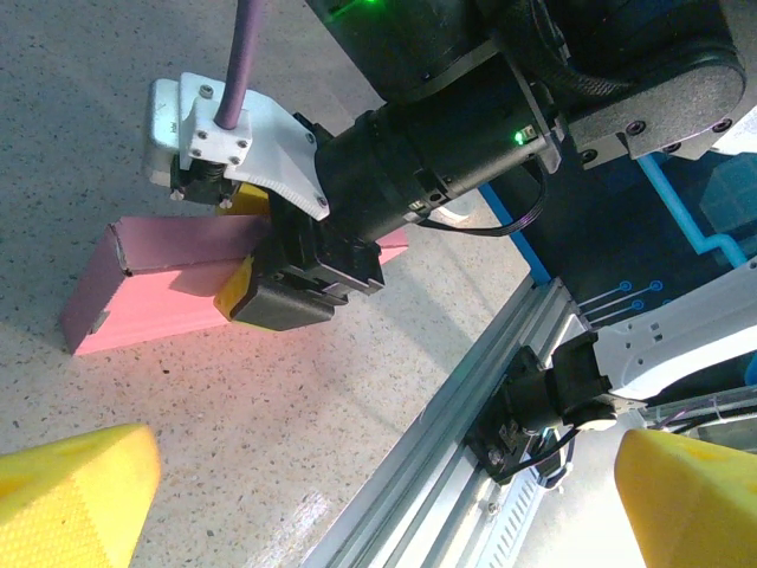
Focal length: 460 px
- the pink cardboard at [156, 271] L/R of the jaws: Left
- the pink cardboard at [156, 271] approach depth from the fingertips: 0.122m
